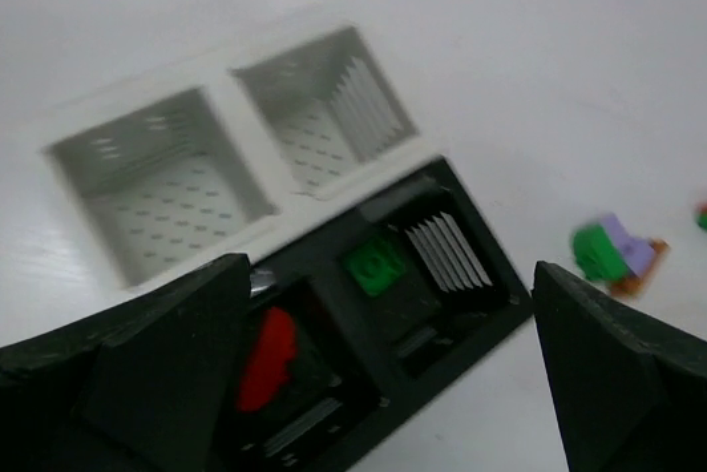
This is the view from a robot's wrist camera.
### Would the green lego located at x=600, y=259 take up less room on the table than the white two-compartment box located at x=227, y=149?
Yes

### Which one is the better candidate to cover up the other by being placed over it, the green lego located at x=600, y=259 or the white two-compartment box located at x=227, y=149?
The white two-compartment box

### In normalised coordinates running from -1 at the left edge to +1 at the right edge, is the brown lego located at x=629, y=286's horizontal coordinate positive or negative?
Positive

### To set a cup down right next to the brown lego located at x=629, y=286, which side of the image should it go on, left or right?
Right

